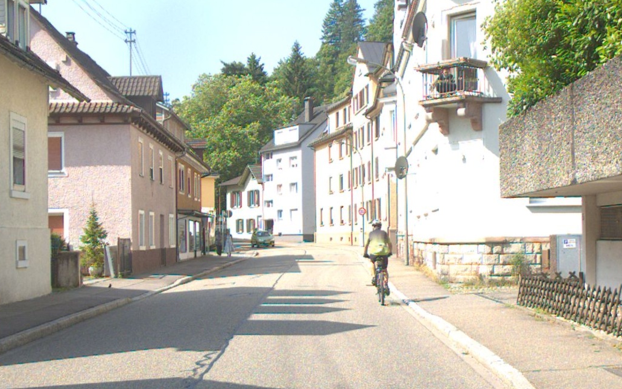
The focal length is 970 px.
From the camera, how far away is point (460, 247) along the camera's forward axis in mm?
26491

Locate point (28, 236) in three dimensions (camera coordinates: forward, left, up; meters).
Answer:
(23.18, 6.66, -0.95)

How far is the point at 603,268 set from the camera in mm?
17639

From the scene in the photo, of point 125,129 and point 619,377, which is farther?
point 125,129

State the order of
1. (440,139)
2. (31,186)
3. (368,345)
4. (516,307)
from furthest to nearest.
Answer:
1. (440,139)
2. (31,186)
3. (516,307)
4. (368,345)

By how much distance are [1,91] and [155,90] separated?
24396mm

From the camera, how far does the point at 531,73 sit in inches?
614

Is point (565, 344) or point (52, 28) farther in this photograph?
point (52, 28)

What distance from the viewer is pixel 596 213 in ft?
59.1

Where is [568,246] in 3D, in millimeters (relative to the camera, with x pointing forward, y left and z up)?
(22615, -6035, -1167)

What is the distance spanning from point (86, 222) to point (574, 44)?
25.5 meters

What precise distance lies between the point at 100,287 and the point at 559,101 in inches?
728

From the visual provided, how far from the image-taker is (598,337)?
12.6m

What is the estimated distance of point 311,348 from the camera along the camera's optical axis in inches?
511

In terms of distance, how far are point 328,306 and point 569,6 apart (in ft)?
30.5

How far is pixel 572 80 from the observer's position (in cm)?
1400

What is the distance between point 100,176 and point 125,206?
1388mm

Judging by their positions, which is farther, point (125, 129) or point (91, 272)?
point (125, 129)

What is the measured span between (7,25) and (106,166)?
13.9 m

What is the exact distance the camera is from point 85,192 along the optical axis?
35.7 meters

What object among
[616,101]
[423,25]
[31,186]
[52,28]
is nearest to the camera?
[616,101]

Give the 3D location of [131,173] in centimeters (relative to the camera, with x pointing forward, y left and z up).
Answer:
(3582, 655, 73)

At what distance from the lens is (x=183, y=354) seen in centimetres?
1267
